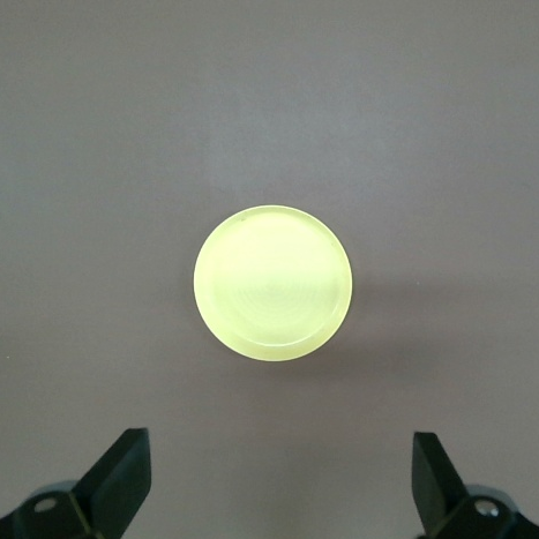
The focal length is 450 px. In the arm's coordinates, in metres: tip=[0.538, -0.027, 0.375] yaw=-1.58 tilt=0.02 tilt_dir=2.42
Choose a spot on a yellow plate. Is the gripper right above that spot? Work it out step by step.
Yellow plate: at (271, 274)
Spot straight below the gripper: (307, 286)
Error right in the image ≈ -0.042 m
Error up in the image ≈ 0.015 m
Image right, in the arm's axes = (cos(yaw), sin(yaw)) = (cos(-1.58), sin(-1.58)) = (-0.009, -1.000)
Image up, in the arm's axes = (-sin(yaw), cos(yaw)) = (1.000, -0.009)
Move = error right × image right + error up × image up = -0.042 × (-0.009, -1.000) + 0.015 × (1.000, -0.009) = (0.015, 0.042) m
New position = tip + move = (0.538, -0.027) + (0.015, 0.042) = (0.553, 0.015) m
Distance to move = √(0.015² + 0.042²) = 0.045 m
Lined up (within 0.02 m)? 0.045 ≥ 0.02, so no
